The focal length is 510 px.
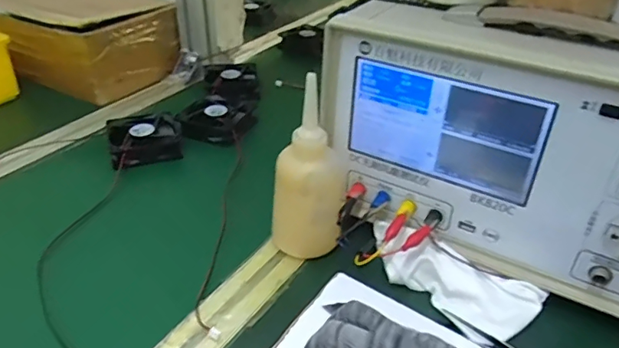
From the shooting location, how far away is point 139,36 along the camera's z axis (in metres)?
0.709

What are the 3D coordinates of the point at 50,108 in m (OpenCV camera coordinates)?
(-0.377, -0.096, 0.743)

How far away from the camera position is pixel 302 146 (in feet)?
1.378

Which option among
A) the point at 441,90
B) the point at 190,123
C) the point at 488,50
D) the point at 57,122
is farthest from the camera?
the point at 57,122

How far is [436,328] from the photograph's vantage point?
1.271 ft

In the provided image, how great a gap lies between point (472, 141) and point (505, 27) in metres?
0.093

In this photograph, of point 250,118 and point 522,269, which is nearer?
point 522,269

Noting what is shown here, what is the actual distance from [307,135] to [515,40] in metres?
0.176

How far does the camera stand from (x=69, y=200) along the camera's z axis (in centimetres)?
59.6

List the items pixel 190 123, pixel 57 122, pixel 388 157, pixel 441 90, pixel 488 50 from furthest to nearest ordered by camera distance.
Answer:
1. pixel 57 122
2. pixel 190 123
3. pixel 388 157
4. pixel 441 90
5. pixel 488 50

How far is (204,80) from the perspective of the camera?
72.9cm

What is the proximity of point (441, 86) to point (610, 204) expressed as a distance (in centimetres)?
14.7

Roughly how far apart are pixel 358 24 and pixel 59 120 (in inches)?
21.25

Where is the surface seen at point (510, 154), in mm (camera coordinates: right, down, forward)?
(153, -15, 389)

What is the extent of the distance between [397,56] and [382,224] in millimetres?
156

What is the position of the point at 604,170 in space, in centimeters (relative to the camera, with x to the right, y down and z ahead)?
(25.6, -0.3, 44.1)

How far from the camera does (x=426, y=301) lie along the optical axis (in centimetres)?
42.2

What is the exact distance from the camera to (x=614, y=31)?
369mm

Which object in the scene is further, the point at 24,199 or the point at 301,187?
the point at 24,199

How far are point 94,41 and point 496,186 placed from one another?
523 mm

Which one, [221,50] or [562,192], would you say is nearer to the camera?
[562,192]

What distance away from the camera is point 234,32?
858mm

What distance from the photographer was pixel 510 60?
0.351m
